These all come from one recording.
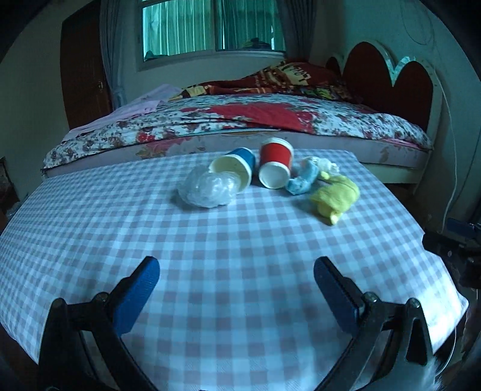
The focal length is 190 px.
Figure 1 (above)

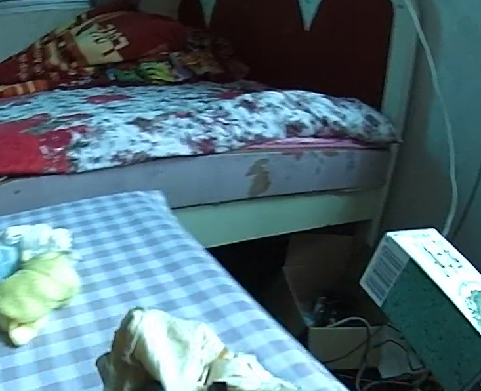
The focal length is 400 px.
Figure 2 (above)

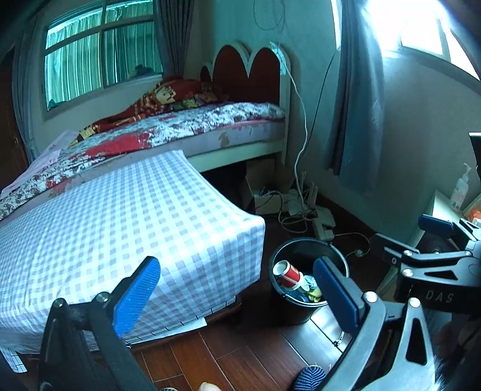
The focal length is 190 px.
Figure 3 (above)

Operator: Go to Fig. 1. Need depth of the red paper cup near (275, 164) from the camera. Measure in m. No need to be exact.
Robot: 0.28 meters.
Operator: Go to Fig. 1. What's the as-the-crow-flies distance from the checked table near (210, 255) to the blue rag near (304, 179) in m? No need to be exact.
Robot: 0.19 meters.
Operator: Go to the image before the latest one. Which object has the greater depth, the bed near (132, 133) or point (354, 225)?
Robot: Point (354, 225).
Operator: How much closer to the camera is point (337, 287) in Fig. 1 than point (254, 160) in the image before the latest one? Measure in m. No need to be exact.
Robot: 0.69 meters.
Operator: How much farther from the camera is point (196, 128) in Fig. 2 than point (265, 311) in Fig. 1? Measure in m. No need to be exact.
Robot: 0.55 meters.
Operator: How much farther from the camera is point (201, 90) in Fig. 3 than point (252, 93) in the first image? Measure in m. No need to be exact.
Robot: 0.27 meters.
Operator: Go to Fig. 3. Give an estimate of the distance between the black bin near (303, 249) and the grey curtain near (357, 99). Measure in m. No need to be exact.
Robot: 0.60 meters.
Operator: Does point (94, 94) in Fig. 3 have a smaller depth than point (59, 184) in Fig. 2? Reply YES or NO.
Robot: NO.
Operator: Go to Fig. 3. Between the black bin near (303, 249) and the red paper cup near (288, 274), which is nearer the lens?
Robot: The red paper cup.
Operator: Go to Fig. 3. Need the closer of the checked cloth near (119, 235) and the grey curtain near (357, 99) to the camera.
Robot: The checked cloth.
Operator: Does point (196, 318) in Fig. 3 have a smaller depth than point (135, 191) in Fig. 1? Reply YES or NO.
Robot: NO.
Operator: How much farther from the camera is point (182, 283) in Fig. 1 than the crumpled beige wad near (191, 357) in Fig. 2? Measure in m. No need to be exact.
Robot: 0.07 meters.
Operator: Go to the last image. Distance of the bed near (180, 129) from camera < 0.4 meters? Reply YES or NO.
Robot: NO.
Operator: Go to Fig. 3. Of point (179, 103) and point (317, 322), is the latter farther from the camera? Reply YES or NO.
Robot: NO.
